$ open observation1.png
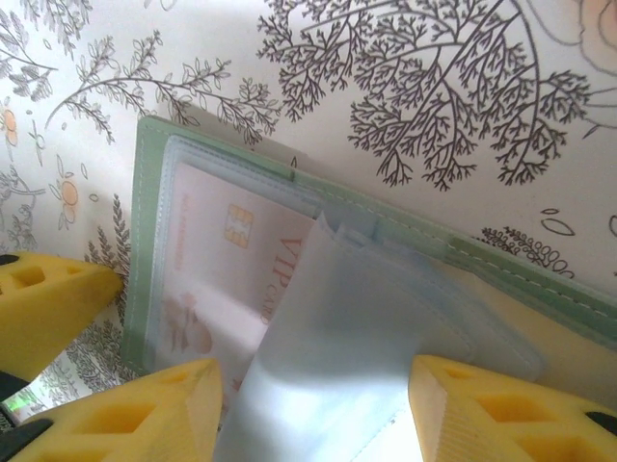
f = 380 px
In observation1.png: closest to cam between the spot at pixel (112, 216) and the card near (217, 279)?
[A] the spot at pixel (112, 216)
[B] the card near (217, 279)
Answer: B
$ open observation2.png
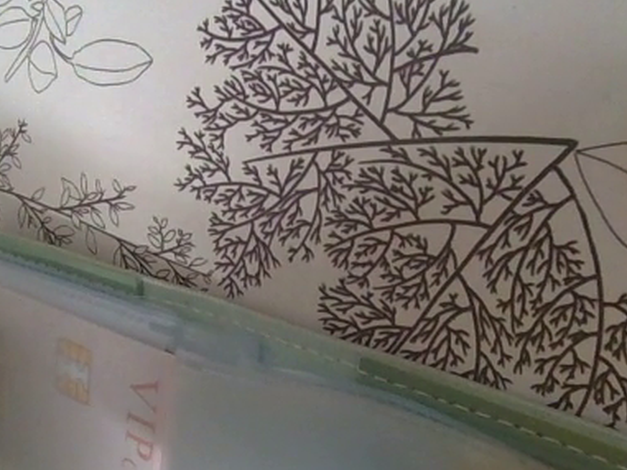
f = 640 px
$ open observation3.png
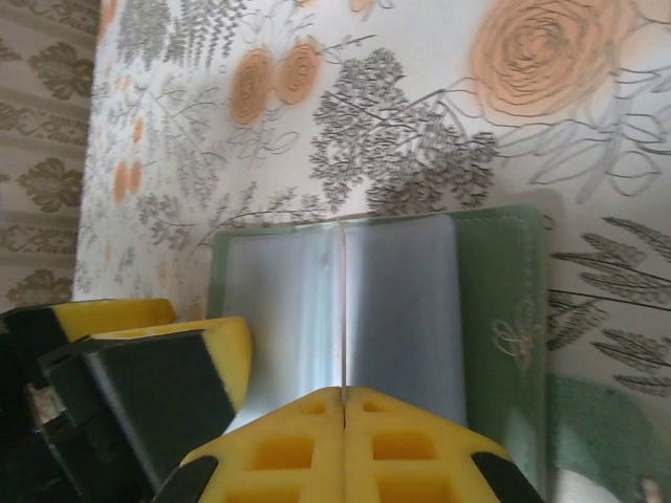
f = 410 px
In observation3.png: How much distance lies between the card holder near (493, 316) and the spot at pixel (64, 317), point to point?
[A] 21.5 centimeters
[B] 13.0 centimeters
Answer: A
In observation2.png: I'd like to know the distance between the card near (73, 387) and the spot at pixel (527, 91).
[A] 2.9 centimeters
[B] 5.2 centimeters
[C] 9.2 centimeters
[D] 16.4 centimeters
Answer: C
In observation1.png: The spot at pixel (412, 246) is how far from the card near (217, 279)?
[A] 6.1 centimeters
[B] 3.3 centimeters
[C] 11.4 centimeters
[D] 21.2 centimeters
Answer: A
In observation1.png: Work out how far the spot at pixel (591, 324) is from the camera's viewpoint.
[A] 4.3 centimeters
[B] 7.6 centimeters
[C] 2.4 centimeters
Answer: B
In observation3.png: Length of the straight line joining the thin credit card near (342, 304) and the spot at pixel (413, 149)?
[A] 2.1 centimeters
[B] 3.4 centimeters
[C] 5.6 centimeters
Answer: C
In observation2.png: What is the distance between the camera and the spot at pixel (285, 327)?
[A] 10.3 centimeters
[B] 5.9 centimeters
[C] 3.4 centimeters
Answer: A
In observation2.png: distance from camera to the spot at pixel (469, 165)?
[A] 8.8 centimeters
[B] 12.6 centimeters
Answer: A
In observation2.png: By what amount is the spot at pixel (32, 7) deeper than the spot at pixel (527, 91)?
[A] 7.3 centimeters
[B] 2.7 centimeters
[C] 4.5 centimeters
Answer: C
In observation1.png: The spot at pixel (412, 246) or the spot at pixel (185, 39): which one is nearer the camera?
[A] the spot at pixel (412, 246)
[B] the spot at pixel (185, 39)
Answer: A
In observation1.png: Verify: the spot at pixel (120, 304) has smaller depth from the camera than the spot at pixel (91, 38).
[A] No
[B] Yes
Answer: A
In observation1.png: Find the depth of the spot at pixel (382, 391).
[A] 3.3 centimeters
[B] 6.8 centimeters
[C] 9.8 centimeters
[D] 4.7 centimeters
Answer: C
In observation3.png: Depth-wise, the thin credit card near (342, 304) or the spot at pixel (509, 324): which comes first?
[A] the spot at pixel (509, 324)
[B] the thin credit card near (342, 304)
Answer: A
